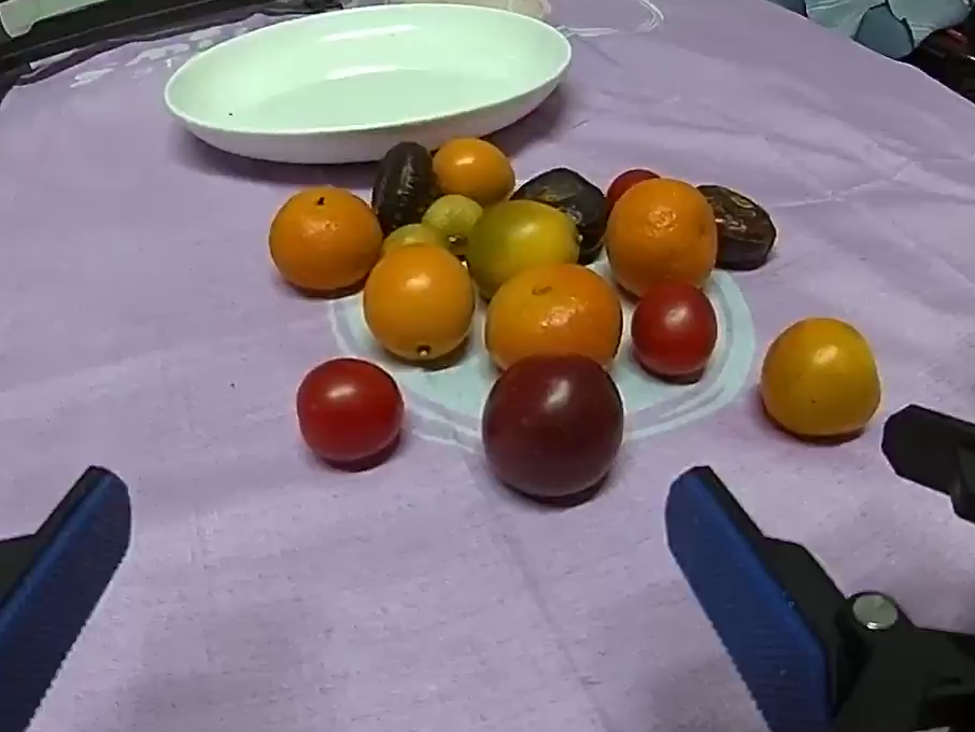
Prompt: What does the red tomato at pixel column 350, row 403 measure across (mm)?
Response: roughly 29 mm

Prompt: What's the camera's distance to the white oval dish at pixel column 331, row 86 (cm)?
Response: roughly 43.3 cm

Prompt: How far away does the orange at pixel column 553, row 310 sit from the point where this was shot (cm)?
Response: roughly 19.0 cm

